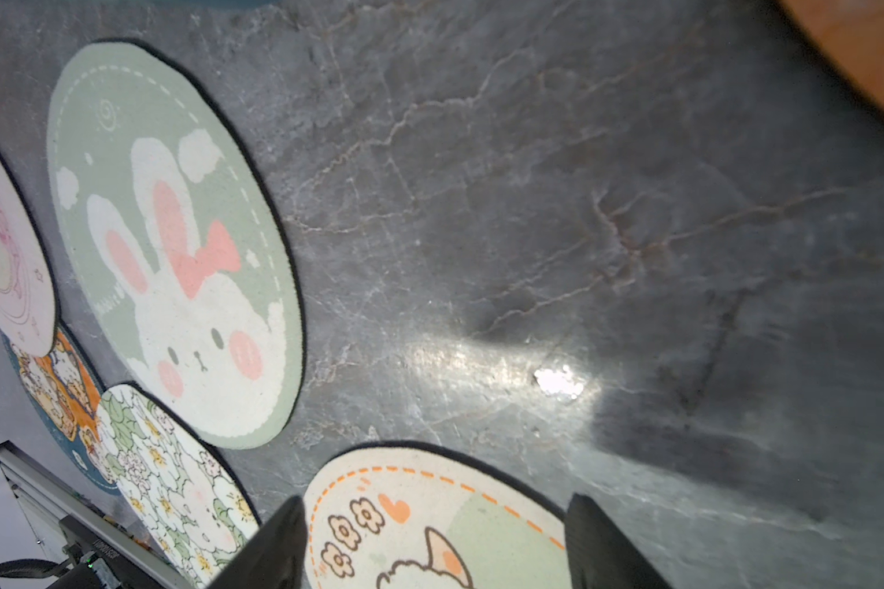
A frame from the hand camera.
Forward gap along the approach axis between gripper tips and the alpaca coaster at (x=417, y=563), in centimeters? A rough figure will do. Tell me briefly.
Approx. 3cm.

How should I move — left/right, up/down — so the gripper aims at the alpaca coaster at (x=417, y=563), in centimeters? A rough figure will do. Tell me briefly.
Adjust 1cm left and 7cm down.

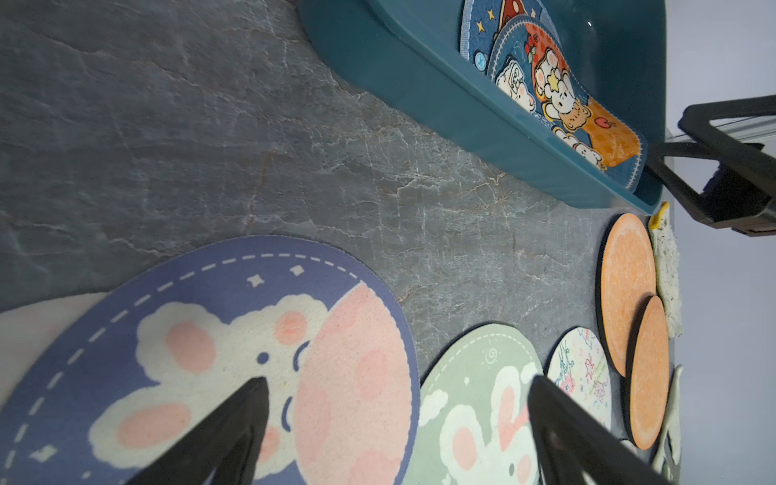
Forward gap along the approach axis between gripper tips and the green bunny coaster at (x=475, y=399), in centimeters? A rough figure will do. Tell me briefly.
Approx. 7cm.

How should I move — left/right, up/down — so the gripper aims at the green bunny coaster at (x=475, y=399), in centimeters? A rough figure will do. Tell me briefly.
Adjust 7cm right and 11cm down.

